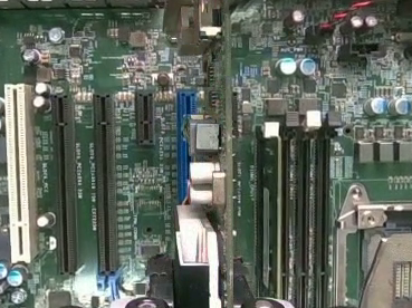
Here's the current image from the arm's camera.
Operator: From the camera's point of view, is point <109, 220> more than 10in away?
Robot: Nope
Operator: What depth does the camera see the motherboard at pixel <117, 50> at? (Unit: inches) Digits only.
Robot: 8.4
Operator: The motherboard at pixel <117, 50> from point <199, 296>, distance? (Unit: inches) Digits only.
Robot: 5.4
